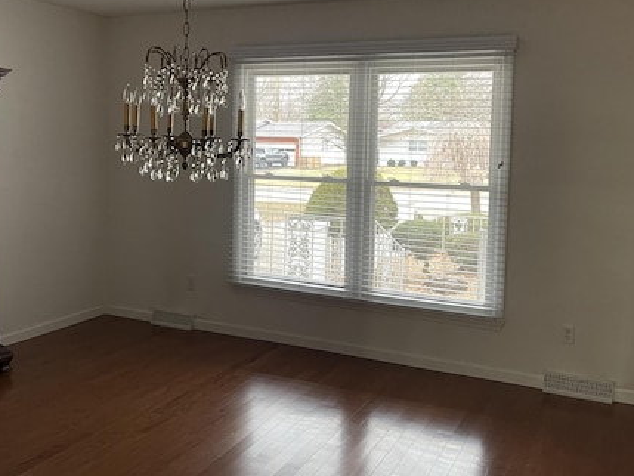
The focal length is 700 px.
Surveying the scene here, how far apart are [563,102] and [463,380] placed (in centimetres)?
189

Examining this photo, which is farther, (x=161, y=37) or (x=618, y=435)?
(x=161, y=37)

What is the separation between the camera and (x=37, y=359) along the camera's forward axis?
477 centimetres

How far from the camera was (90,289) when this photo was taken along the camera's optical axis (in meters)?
5.86

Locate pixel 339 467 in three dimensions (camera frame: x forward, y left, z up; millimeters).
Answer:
(3418, -101, -1091)

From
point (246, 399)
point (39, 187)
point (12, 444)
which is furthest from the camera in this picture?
point (39, 187)

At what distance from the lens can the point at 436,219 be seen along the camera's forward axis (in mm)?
4752

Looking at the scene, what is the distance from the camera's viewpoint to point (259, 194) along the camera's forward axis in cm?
532

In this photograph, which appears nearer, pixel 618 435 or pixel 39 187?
pixel 618 435

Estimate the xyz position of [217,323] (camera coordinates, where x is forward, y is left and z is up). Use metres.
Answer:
(5.57, 0.79, -0.67)

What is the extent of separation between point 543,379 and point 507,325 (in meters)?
0.39

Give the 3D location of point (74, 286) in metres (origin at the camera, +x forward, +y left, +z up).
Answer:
(5.67, 2.00, -0.40)

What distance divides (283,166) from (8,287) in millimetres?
2214

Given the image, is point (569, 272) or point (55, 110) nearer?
point (569, 272)

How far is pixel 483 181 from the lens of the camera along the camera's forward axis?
15.1 ft

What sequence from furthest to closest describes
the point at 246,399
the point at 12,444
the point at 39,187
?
the point at 39,187 → the point at 246,399 → the point at 12,444

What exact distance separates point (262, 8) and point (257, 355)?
2.55m

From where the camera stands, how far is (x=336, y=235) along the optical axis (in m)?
5.09

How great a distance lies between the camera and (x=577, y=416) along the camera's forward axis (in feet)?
13.8

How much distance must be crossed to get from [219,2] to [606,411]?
369 cm

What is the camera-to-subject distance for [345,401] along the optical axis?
427 cm

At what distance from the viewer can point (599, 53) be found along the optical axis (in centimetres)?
426

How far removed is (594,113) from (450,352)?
1.80 metres
